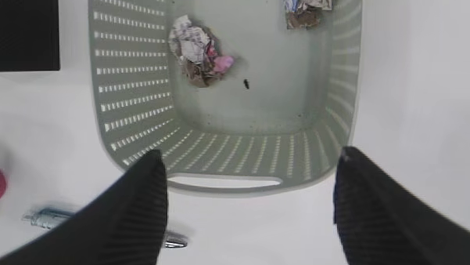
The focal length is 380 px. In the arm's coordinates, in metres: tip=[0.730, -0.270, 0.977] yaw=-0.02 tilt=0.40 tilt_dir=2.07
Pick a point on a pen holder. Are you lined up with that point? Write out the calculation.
Pen holder: pixel (27, 22)
Going straight down, the gripper lands at: (291, 92)
Offset right in the picture ≈ -0.205 m
Offset up in the picture ≈ 0.053 m
Picture right, in the arm's axes = (cos(yaw), sin(yaw)) = (cos(-0.02), sin(-0.02)) = (1.000, -0.020)
Picture up, in the arm's axes = (-sin(yaw), cos(yaw)) = (0.020, 1.000)
Move = offset right × picture right + offset up × picture up = -0.205 × (1.000, -0.020) + 0.053 × (0.020, 1.000) = (-0.204, 0.057) m
Goal = tip + move = (0.730, -0.270) + (-0.204, 0.057) = (0.526, -0.213) m
Length of the move = √((-0.204)² + 0.057²) = 0.212 m
Lined up (within 0.02 m)? 0.212 ≥ 0.02, so no
